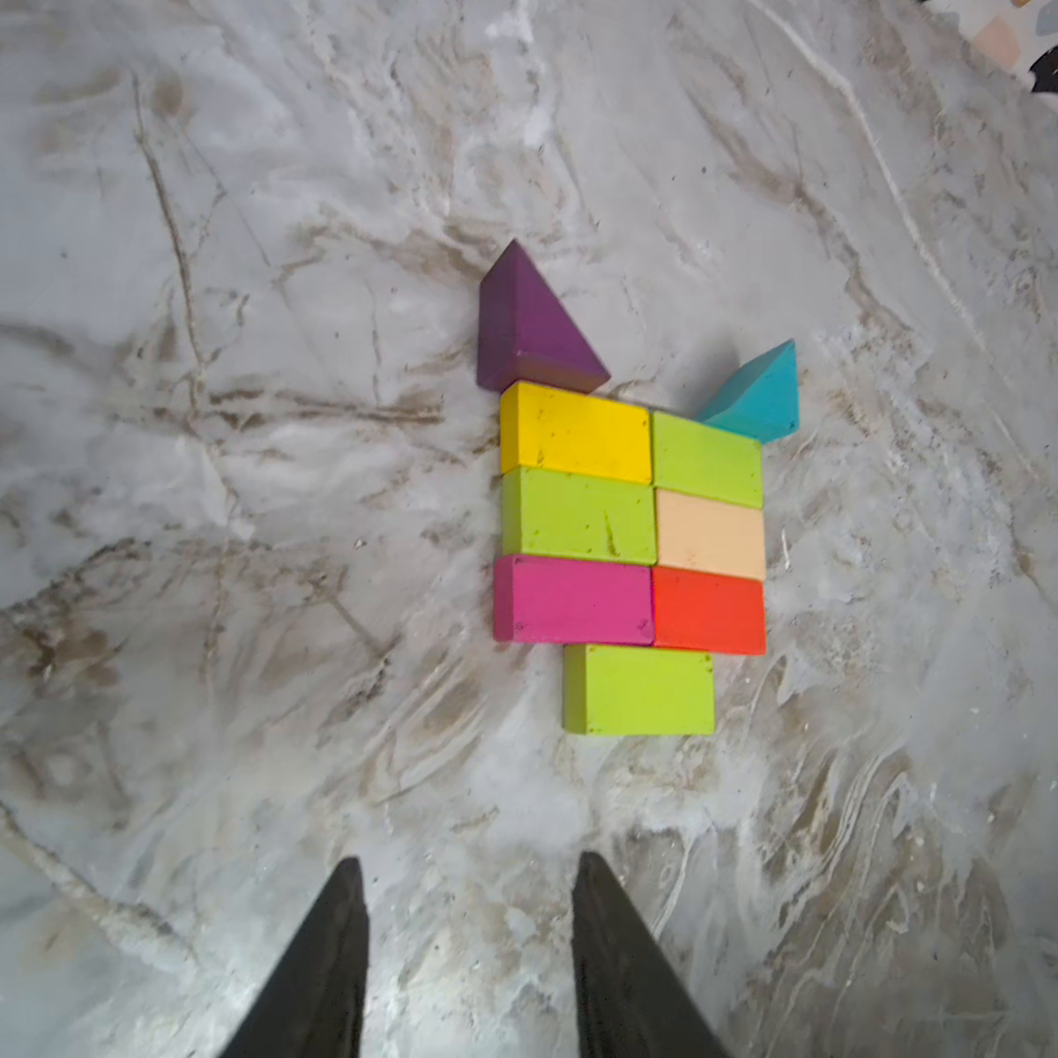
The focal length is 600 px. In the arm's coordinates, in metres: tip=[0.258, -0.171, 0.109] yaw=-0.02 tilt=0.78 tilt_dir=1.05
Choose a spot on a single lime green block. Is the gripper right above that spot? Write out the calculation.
Single lime green block: pixel (640, 689)
Spot straight below the gripper: (331, 786)
Offset right in the picture ≈ 0.107 m
Offset up in the picture ≈ 0.026 m
Picture right, in the arm's axes = (cos(yaw), sin(yaw)) = (cos(-0.02), sin(-0.02)) = (1.000, -0.020)
Picture up, in the arm's axes = (-sin(yaw), cos(yaw)) = (0.020, 1.000)
Move = offset right · picture right + offset up · picture up = 0.107 · (1.000, -0.020) + 0.026 · (0.020, 1.000) = (0.108, 0.024) m
Goal = tip + move = (0.258, -0.171) + (0.108, 0.024) = (0.366, -0.147) m
Length of the move = √(0.108² + 0.024²) = 0.111 m
Lined up (within 0.02 m)? 0.111 ≥ 0.02, so no
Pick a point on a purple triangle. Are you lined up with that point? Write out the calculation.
Purple triangle: pixel (525, 321)
Spot straight below the gripper: (331, 786)
Offset right in the picture ≈ 0.052 m
Offset up in the picture ≈ 0.141 m
Picture right, in the arm's axes = (cos(yaw), sin(yaw)) = (cos(-0.02), sin(-0.02)) = (1.000, -0.020)
Picture up, in the arm's axes = (-sin(yaw), cos(yaw)) = (0.020, 1.000)
Move = offset right · picture right + offset up · picture up = 0.052 · (1.000, -0.020) + 0.141 · (0.020, 1.000) = (0.055, 0.140) m
Goal = tip + move = (0.258, -0.171) + (0.055, 0.140) = (0.313, -0.031) m
Length of the move = √(0.055² + 0.140²) = 0.150 m
Lined up (within 0.02 m)? 0.150 ≥ 0.02, so no
